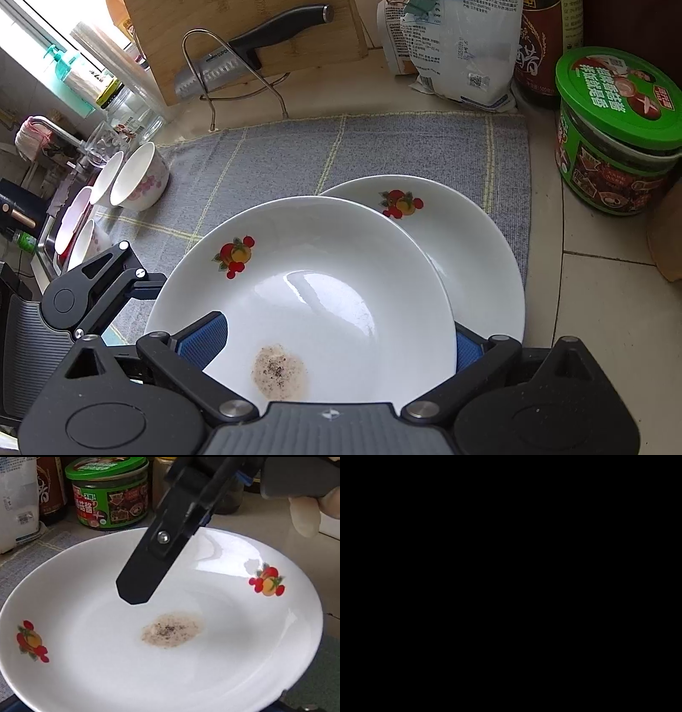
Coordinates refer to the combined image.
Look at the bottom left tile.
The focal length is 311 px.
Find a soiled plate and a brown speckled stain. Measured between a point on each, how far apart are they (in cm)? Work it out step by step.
Soiled plate: pixel (159, 650), depth: about 16.5 cm
Brown speckled stain: pixel (172, 628), depth: about 17.8 cm
Difference in the image plane: about 1.4 cm
Depth difference = 17.8 - 16.5 = 1.3 cm
Straight-line distance = sqrt(difference in the image plane^2 + depth difference^2) = sqrt(1.4^2 + 1.3^2) = 1.9 cm
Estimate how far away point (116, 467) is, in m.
0.323
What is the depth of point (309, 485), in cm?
14.9
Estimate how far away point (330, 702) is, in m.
0.195
